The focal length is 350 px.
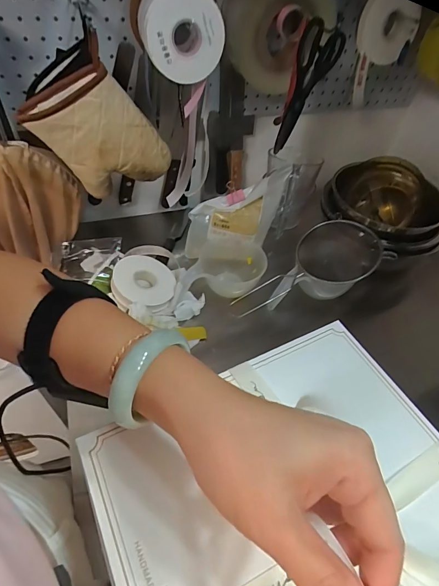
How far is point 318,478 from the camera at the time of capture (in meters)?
0.15

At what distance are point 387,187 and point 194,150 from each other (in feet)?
1.48

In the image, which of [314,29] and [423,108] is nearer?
[314,29]

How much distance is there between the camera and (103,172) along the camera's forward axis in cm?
59.8

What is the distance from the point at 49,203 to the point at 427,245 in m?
0.73

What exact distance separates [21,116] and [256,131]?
1.635 ft

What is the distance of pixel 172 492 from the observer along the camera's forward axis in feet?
0.81

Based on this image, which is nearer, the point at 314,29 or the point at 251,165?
the point at 314,29

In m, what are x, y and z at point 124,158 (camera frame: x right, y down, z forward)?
(-0.158, -0.223, 0.586)

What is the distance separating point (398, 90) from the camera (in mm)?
800

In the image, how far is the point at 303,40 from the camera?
54.1cm

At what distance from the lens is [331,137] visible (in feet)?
2.82

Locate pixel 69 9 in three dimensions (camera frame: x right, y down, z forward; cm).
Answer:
(-26.2, -49.7, 61.9)

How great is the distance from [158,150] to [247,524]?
591 mm

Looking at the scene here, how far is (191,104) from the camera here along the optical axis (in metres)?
0.58

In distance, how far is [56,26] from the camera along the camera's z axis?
2.097 ft

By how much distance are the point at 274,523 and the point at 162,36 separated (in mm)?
580

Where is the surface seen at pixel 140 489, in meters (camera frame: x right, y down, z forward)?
(-0.056, 0.139, 0.249)

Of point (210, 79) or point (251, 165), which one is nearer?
point (210, 79)

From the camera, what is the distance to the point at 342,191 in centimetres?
79.3

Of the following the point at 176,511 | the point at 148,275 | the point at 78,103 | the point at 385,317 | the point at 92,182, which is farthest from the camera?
the point at 385,317

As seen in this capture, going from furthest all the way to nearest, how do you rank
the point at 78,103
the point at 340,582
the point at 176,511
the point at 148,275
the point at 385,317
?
the point at 385,317
the point at 148,275
the point at 78,103
the point at 176,511
the point at 340,582

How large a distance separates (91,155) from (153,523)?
52.4cm
